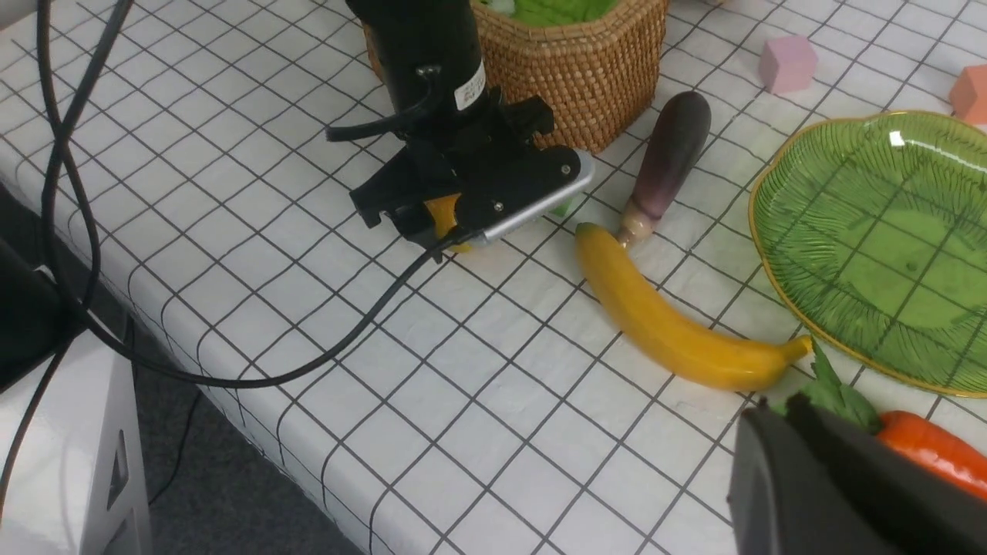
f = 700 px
1. How wide does the eggplant at (x=680, y=133) measure in millimeters? Digits only.
37
2. What's the distance from my viewpoint to the basket at (x=584, y=64) in millimeters? Digits only.
519
3. How far off is the banana at (x=728, y=363) from whoever took this picture in millimeters? Digits only.
459
